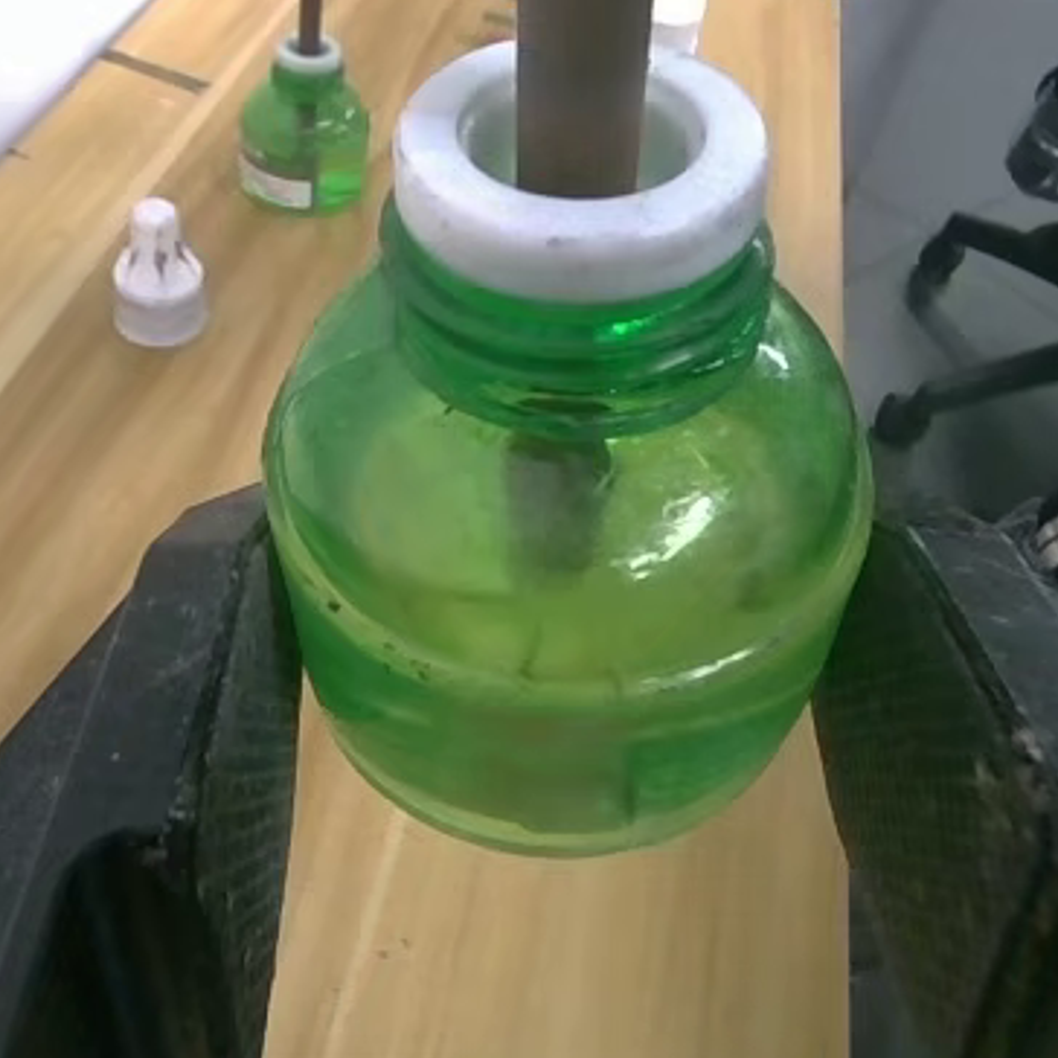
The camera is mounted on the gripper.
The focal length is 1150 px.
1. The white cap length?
4.3 cm
